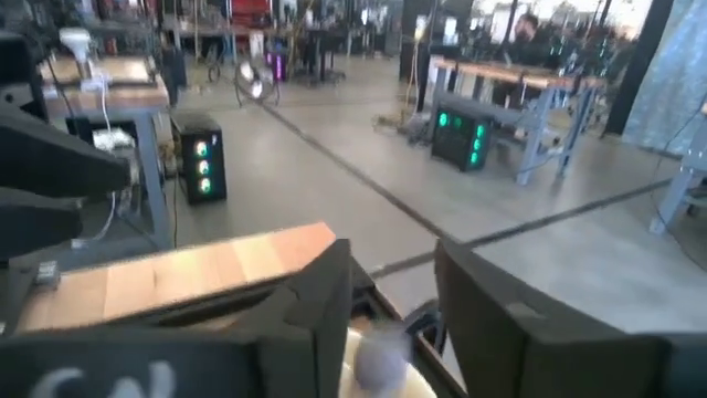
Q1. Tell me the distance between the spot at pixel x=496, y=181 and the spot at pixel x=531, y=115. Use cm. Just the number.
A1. 56.1

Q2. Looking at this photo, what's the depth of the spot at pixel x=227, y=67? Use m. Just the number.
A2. 5.162

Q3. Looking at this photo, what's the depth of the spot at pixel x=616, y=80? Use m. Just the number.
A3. 3.959

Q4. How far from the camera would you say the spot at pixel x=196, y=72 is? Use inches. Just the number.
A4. 195.5

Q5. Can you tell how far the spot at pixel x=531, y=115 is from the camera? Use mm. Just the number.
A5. 2655

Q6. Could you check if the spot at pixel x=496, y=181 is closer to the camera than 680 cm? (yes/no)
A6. yes

